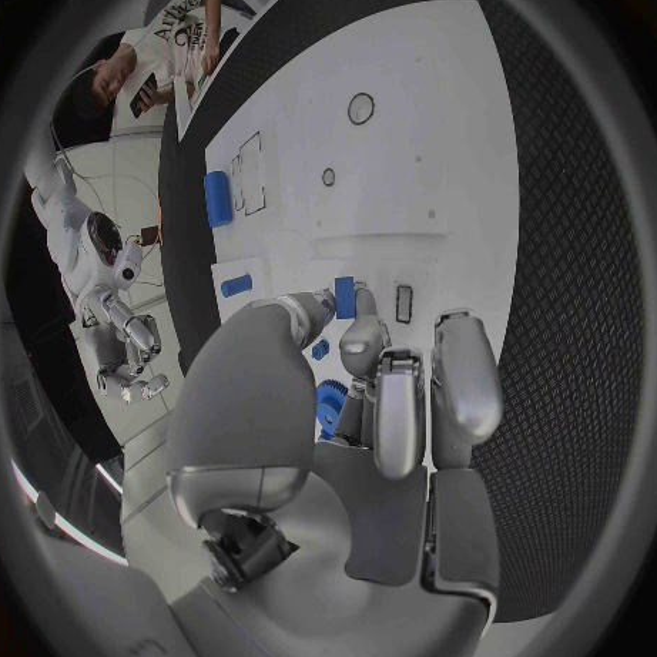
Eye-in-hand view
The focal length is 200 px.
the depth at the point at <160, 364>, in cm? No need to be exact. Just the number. 130
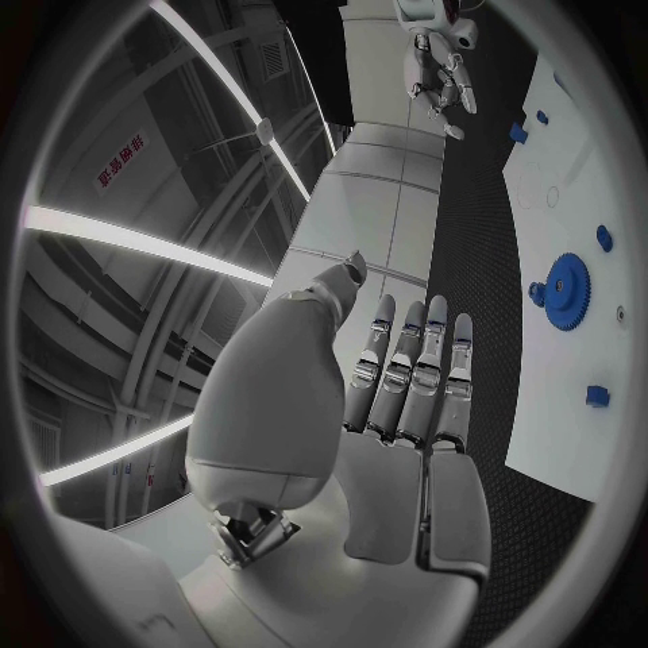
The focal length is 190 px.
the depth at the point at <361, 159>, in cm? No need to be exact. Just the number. 184
